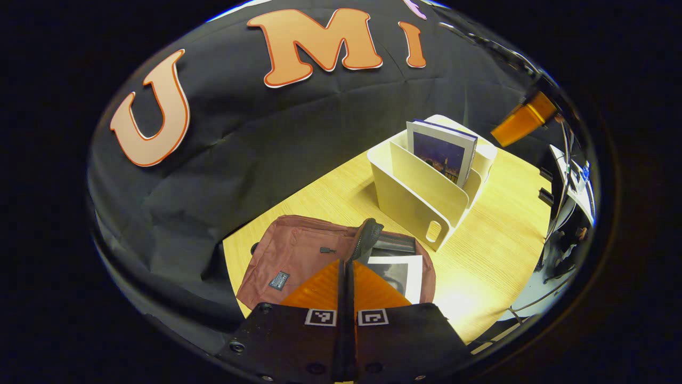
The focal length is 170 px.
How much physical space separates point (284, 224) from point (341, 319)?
1.123 ft

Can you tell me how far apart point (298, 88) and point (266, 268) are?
48.8 cm

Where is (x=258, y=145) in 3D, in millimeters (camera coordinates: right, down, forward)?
(-213, -151, 397)

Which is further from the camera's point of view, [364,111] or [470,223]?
[364,111]

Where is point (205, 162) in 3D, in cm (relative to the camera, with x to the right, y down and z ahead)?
(-34.0, -9.6, 32.9)

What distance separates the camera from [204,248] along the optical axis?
17.30 inches

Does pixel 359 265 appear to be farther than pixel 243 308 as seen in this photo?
No

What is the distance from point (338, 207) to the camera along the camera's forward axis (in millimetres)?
530

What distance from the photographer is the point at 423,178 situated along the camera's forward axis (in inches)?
14.45

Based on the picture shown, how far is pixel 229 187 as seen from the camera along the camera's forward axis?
42.4 cm

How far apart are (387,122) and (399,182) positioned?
0.423 meters

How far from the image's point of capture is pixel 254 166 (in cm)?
43.5

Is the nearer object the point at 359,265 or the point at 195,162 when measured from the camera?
the point at 359,265

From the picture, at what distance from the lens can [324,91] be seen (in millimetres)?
376

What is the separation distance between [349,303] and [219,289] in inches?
23.68

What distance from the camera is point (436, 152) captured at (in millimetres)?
326

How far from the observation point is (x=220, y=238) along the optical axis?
509mm
